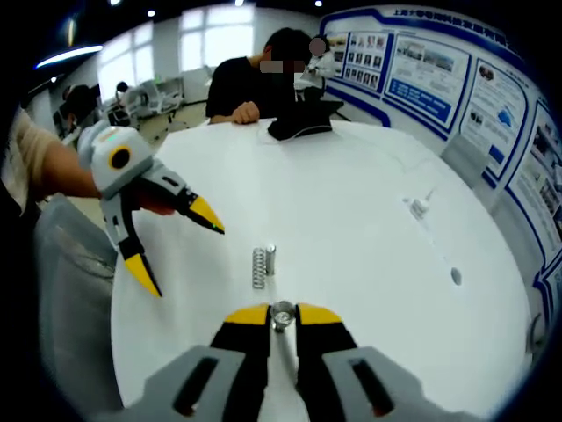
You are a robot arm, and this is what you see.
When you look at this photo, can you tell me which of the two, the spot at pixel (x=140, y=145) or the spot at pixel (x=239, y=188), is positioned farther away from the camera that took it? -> the spot at pixel (x=239, y=188)
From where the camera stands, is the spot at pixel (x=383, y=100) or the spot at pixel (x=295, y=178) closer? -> the spot at pixel (x=295, y=178)
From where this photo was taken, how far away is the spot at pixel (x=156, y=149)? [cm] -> approx. 196.1 centimetres
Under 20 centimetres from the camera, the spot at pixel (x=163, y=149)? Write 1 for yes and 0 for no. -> 0
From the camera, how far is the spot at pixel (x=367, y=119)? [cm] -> approx. 242.0 centimetres
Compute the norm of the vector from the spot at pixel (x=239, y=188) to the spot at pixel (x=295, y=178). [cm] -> approx. 11.6 centimetres
